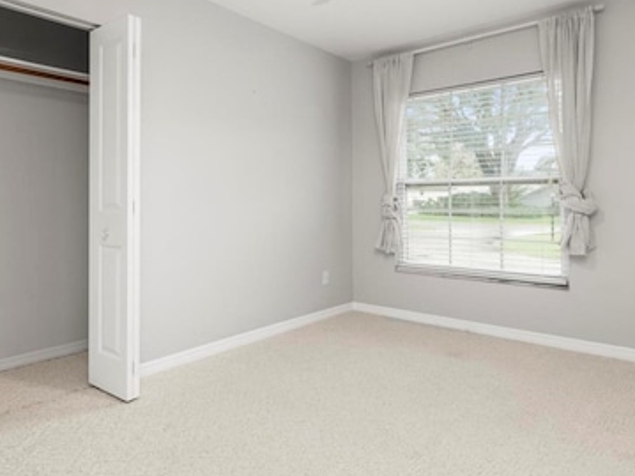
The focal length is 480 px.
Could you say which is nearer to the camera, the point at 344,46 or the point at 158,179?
the point at 158,179

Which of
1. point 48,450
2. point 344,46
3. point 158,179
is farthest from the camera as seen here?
point 344,46

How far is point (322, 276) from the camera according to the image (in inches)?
187

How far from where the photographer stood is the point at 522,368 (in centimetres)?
345

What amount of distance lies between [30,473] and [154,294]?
1.40 meters

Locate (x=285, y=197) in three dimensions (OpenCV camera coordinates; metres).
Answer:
(-0.31, -0.37, 4.29)

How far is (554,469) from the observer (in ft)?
7.09

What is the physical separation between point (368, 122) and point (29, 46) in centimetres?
312

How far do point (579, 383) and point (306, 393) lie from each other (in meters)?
1.69

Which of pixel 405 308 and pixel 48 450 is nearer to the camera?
pixel 48 450

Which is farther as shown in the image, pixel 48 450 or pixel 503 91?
pixel 503 91

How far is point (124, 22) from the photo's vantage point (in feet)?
8.39

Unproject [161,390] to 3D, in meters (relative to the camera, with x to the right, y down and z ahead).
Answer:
(-0.95, 0.91, 2.86)

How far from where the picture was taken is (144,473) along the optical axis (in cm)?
196

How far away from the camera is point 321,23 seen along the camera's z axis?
3965 mm

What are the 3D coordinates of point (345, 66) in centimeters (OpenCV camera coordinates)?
(27, -179, 498)

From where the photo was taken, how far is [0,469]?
75.3 inches

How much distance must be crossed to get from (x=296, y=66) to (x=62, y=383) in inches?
125

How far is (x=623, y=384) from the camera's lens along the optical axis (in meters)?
3.22

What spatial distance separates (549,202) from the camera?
13.2 feet

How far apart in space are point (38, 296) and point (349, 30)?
329cm

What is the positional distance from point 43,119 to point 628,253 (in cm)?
430

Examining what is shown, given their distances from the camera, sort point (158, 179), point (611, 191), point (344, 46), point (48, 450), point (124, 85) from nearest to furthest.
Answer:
point (48, 450) → point (124, 85) → point (158, 179) → point (611, 191) → point (344, 46)
